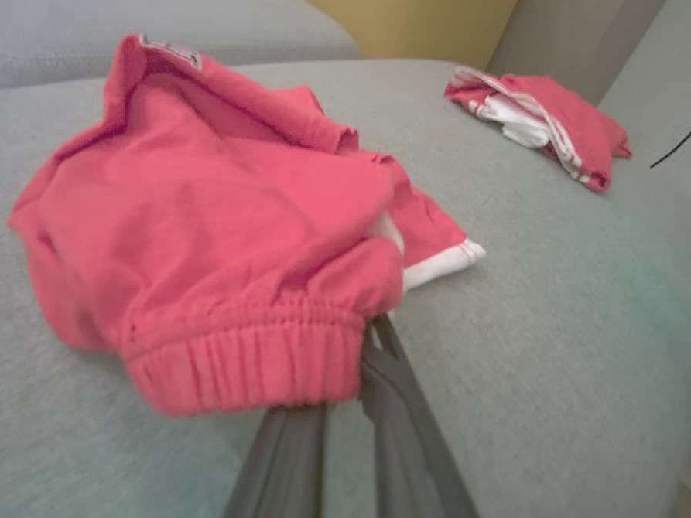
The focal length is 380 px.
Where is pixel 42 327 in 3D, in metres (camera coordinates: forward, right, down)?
(0.141, -0.116, 0.026)

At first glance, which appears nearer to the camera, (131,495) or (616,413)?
(131,495)

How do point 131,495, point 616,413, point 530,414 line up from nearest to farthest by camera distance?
point 131,495, point 530,414, point 616,413

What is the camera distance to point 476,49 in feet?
2.562

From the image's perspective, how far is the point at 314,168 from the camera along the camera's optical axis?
17.1cm

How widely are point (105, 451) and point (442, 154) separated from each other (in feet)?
0.950

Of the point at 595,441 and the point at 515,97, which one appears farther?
the point at 515,97

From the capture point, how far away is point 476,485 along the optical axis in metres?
0.148

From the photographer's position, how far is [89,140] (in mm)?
150

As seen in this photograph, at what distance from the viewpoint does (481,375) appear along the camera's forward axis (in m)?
0.181

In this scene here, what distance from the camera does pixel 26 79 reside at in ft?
1.286

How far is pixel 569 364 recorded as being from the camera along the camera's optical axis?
20.4cm

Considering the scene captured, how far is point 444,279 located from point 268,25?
0.525 meters

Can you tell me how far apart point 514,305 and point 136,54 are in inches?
8.89

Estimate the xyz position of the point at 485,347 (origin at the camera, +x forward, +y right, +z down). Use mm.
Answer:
(192, 72, 46)

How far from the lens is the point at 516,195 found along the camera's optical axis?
298mm

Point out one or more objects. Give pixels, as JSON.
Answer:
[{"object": "bunched hem", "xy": [315, 359]}]

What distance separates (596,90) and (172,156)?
102.2 cm
